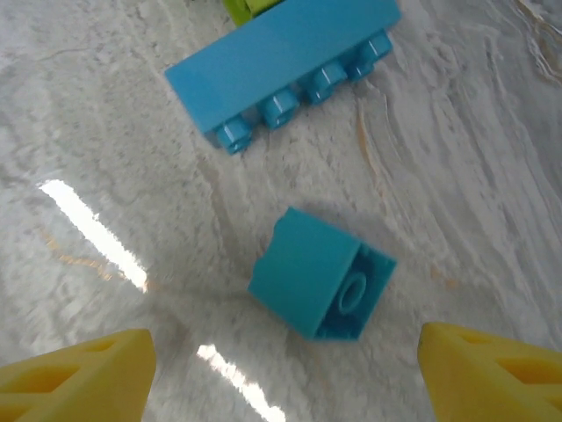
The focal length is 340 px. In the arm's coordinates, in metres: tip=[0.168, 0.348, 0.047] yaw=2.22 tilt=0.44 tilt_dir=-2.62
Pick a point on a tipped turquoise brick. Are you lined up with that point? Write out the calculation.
Tipped turquoise brick: at (307, 268)
Where the gripper would land: (285, 337)
Gap right in the image ≈ 0.008 m
Gap up in the image ≈ 0.018 m
Image right, in the arm's axes = (cos(yaw), sin(yaw)) = (cos(2.22), sin(2.22)) = (-0.605, 0.797)
Image up, in the arm's axes = (-sin(yaw), cos(yaw)) = (-0.797, -0.605)
Move = gap right × image right + gap up × image up = 0.008 × (-0.605, 0.797) + 0.018 × (-0.797, -0.605) = (-0.019, -0.005) m
Goal = tip + move = (0.168, 0.348) + (-0.019, -0.005) = (0.149, 0.343) m
Length of the move = √((-0.019)² + (-0.005)²) = 0.01965 m
Lined up (within 0.02 m)? 0.01965 < 0.02, so yes
